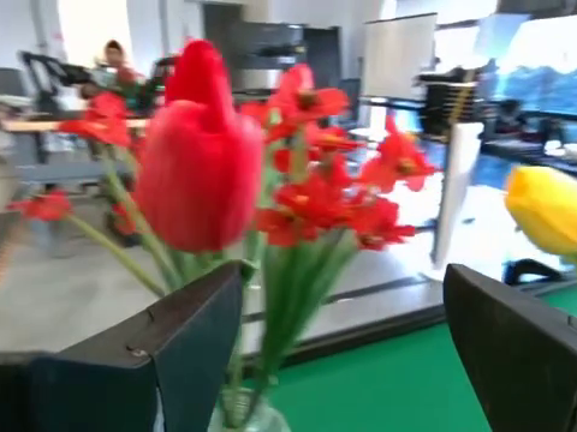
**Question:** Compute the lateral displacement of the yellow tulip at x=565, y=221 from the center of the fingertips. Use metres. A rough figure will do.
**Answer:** right: 0.12 m

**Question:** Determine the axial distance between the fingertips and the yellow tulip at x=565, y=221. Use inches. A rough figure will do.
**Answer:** 3 in

